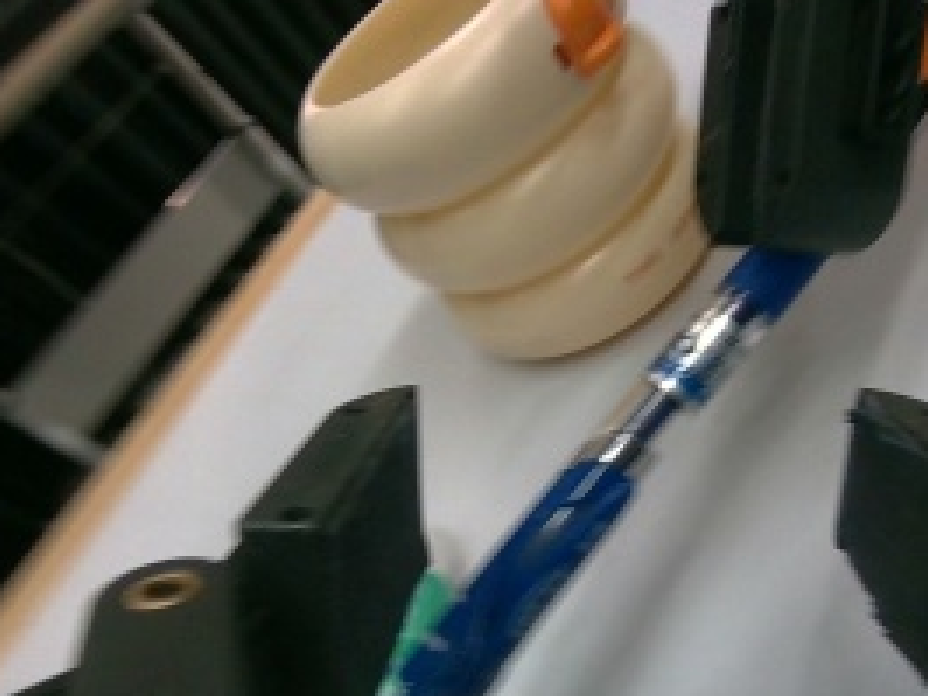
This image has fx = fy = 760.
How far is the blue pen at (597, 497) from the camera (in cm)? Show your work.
Real size ≈ 1.2 cm
Endpoints: (564, 470), (618, 514)
Size in pixels = √((618 − 564)² + (514 − 470)²) = 70 px
Depth = focal length × real size ÷ size in pixels = 760 × 1.2 ÷ 70 = 13.0 cm
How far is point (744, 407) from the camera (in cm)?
19.9
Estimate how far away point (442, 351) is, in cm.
29.0
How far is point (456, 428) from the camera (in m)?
0.258
